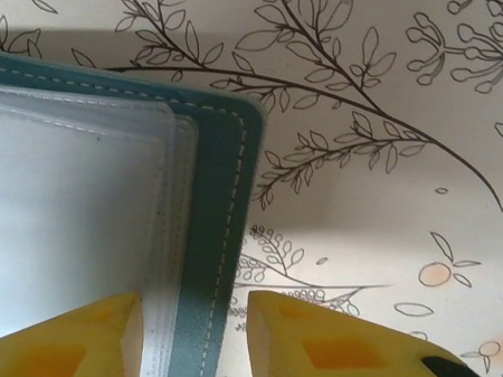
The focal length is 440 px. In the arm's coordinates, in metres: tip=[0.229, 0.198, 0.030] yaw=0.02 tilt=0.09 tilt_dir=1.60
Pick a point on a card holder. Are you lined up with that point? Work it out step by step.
Card holder: at (21, 190)
Going straight down, the gripper lands at: (195, 293)
Gap right in the image ~ -0.036 m
Gap up in the image ~ 0.026 m
Image right, in the arm's axes = (cos(yaw), sin(yaw)) = (cos(0.02), sin(0.02)) = (1.000, 0.020)
Image up, in the arm's axes = (-sin(yaw), cos(yaw)) = (-0.020, 1.000)
Move = gap right * image right + gap up * image up = -0.036 * (1.000, 0.020) + 0.026 * (-0.020, 1.000) = (-0.037, 0.025) m
Goal = tip + move = (0.229, 0.198) + (-0.037, 0.025) = (0.192, 0.223) m
Length of the move = sqrt((-0.037)**2 + 0.025**2) = 0.045 m
Lined up (within 0.02 m)? 0.045 >= 0.02, so no
